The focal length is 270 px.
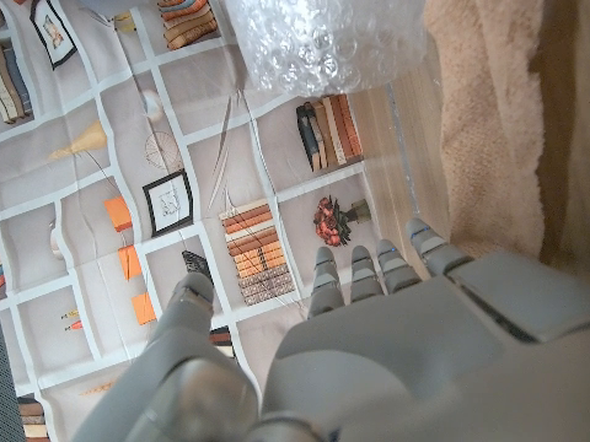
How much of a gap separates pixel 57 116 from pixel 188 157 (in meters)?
0.314

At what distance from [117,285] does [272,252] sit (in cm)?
34.2

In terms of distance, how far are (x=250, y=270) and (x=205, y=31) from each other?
18.28 inches

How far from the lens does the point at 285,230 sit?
1.865 feet

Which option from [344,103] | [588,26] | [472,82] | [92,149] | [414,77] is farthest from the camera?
[92,149]

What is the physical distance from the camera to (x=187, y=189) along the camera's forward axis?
23.64 inches

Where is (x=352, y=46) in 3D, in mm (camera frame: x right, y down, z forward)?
(27, -76, 128)

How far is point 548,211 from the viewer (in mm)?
101

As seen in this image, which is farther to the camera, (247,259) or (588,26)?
(247,259)

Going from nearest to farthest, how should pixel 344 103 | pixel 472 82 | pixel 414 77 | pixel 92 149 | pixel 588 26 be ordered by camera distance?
pixel 588 26
pixel 472 82
pixel 414 77
pixel 344 103
pixel 92 149

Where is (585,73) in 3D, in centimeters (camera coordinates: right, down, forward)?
(8.8, -4.1, 7.6)

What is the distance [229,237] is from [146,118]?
281mm

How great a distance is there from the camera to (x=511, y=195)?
0.116 m

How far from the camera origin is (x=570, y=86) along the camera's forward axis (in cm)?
8.1

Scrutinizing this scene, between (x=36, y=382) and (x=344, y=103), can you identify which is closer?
(x=344, y=103)

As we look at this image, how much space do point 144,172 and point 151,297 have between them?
0.244m

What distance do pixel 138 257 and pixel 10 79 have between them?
46.9 centimetres

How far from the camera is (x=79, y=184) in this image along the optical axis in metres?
0.633

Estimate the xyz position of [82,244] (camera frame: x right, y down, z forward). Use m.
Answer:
(-0.450, 0.048, 0.633)

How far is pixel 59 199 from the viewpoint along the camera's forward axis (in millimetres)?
645

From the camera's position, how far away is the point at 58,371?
63.9cm

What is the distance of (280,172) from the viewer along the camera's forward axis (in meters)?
0.570
